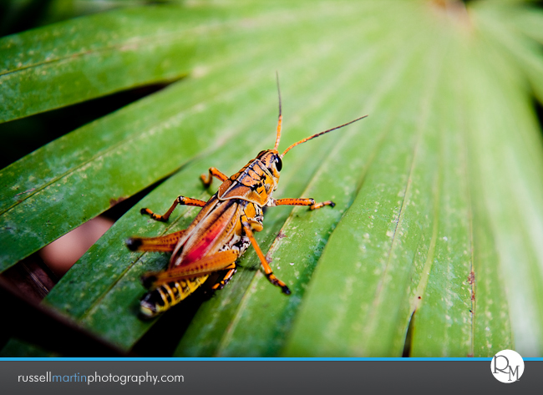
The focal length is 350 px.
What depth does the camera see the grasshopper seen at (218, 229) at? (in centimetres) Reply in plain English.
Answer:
Relative to the camera, the grasshopper seen at (218, 229) sits at a depth of 9.5 cm.
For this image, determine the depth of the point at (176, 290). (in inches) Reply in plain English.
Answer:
The distance between the lens and the point at (176, 290) is 3.2 in.
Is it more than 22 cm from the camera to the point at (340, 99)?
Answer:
no
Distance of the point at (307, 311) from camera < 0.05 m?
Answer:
no
